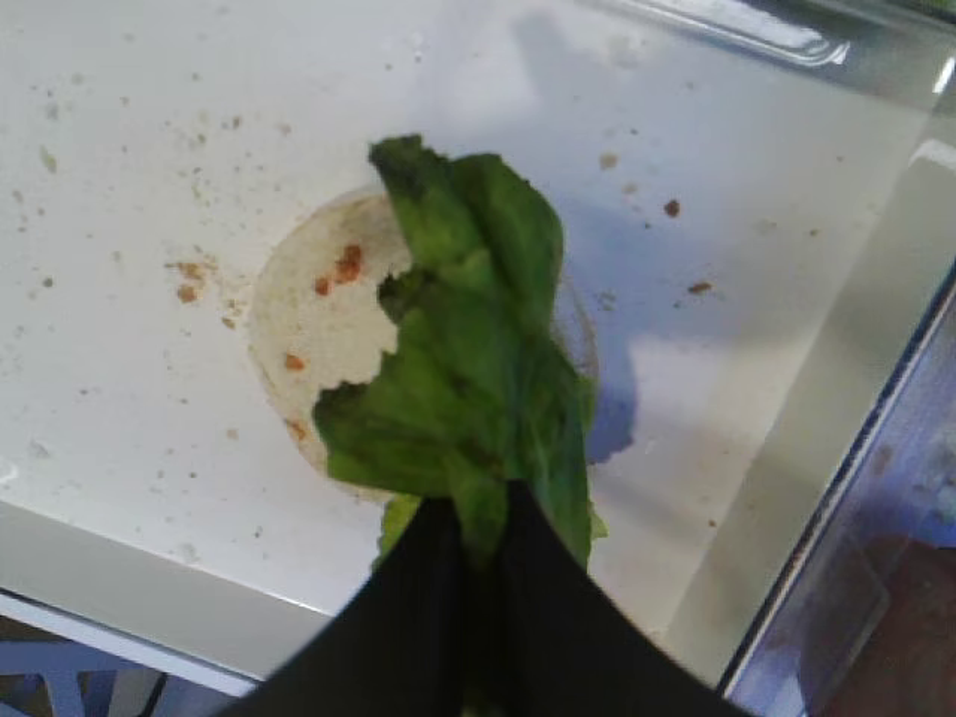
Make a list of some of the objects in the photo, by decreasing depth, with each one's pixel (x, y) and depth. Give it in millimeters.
- clear plastic container: [894, 495]; 198 mm
- round flour tortilla: [317, 321]; 189 mm

